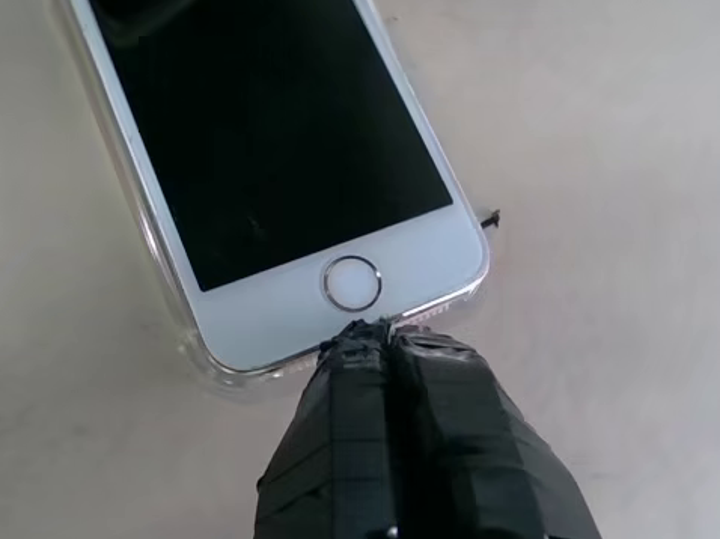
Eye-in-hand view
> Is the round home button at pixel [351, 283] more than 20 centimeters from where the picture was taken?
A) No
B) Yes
A
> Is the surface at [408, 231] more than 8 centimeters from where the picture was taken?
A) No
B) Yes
B
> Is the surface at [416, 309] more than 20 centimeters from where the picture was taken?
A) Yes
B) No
B
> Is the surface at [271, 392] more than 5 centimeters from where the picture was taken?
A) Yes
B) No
A
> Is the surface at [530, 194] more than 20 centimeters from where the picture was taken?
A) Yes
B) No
B
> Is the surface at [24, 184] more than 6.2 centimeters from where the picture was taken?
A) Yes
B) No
A
